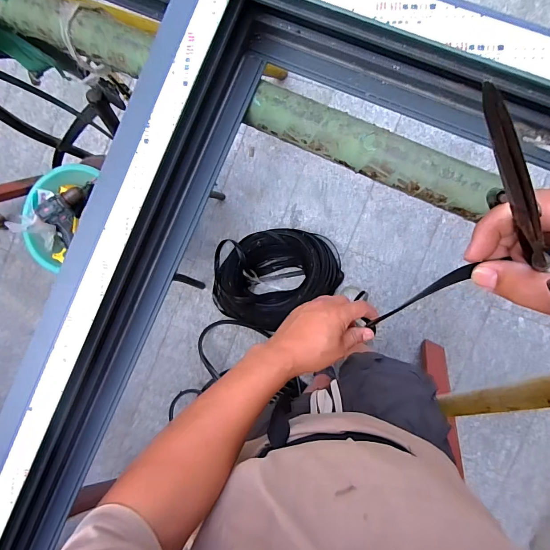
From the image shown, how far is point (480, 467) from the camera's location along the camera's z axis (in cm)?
133.3

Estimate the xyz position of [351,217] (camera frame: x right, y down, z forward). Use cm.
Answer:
(31.4, -23.7, 142.7)

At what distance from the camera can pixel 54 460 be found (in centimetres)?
36.9

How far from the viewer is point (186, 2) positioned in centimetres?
30.4

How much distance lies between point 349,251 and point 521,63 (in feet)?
3.83

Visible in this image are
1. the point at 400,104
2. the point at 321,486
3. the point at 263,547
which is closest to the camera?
the point at 263,547

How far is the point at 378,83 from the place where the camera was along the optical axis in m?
0.35

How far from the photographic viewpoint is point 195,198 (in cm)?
38.1

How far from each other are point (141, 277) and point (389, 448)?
0.31m

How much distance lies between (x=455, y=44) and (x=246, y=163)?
129.8 centimetres

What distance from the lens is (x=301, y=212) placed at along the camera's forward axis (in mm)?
1456

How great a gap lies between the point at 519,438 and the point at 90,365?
1.57 metres

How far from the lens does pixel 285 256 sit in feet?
4.82

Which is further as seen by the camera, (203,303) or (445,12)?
(203,303)

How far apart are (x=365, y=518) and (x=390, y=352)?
45.91 inches

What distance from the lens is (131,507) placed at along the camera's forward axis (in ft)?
1.02

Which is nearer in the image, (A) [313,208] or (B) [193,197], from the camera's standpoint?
(B) [193,197]

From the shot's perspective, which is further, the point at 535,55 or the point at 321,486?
the point at 321,486

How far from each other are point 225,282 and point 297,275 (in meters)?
0.30

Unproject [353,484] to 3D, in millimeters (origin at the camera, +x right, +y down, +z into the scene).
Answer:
(71, 190, 315)

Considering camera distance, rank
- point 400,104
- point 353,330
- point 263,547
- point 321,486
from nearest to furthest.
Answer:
point 263,547 < point 321,486 < point 400,104 < point 353,330

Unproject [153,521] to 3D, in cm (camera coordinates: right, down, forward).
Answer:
(-10.9, 22.1, 31.2)

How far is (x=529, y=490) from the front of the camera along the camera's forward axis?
51.86 inches
